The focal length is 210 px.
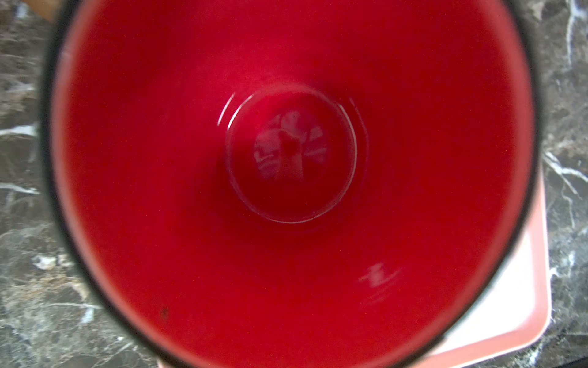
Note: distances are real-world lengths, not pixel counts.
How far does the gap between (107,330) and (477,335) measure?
36.6 centimetres

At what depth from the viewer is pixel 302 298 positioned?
0.208 feet

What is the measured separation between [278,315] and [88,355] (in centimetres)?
24.7

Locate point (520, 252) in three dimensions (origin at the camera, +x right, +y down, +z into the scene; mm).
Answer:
(239, 66, 215)

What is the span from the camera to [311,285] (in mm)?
68

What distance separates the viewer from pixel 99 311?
0.184 m

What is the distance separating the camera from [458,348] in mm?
217

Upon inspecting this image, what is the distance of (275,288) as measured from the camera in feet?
0.218

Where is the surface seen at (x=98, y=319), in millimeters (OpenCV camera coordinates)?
(-173, 112, 184)

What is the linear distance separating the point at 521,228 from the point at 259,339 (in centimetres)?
5.9

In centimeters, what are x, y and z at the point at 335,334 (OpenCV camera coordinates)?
(1.1, 3.5, 5.1)

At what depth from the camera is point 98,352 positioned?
18.7 centimetres

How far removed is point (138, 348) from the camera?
0.189 metres

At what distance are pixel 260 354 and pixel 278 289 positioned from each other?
0.019 m

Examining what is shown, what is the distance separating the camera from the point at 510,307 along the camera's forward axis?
22.0 cm

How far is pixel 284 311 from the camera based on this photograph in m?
0.059
